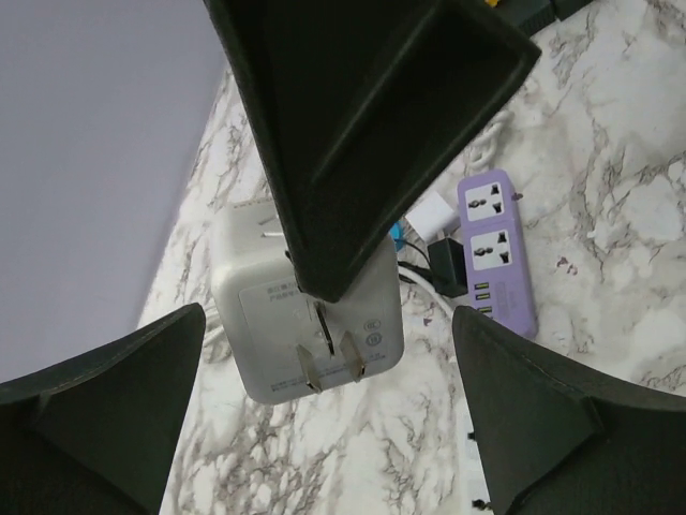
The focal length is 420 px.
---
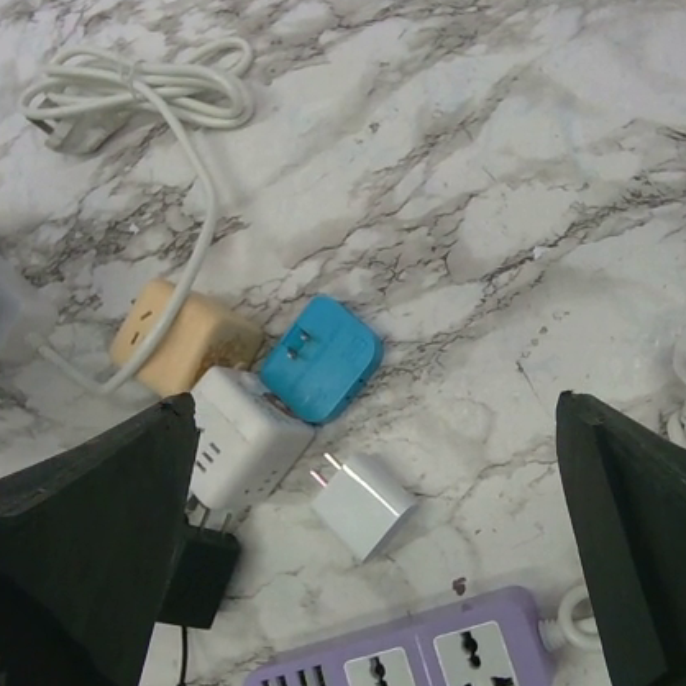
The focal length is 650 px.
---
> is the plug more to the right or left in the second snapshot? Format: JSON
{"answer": "left"}
